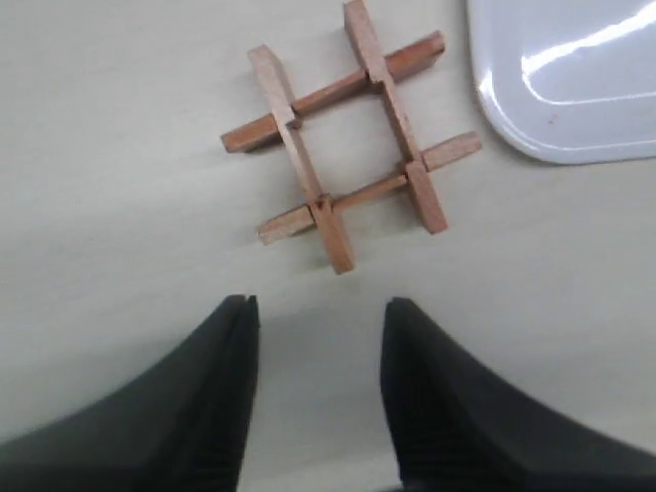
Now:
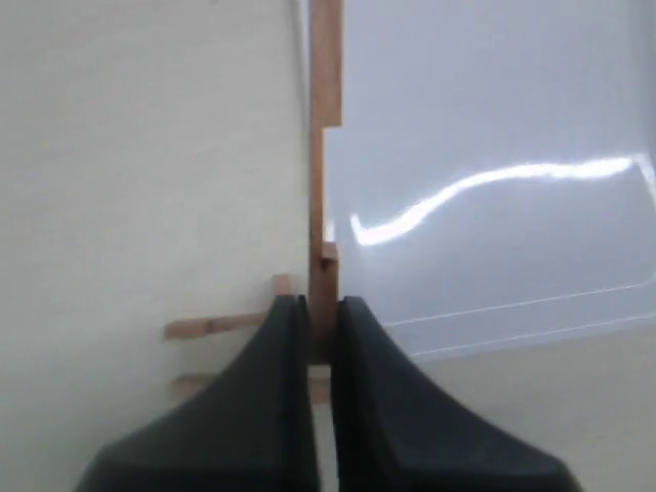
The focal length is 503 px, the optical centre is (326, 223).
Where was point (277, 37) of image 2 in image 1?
out of view
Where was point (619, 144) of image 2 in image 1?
out of view
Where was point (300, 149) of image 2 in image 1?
out of view
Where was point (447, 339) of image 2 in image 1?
[624, 135]
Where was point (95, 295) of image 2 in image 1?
[123, 60]
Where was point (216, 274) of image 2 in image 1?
[287, 33]
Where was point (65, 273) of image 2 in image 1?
[80, 26]
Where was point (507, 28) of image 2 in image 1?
out of view
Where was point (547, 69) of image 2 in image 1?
out of view
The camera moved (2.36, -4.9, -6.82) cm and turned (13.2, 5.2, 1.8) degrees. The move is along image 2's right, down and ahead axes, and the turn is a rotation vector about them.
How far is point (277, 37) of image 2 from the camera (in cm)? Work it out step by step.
Match in image 1: out of view, so can't triangulate
Depth by eye ≈ 26.5 cm
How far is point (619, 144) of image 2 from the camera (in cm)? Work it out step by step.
Match in image 1: out of view, so can't triangulate
Depth by eye ≈ 26.0 cm
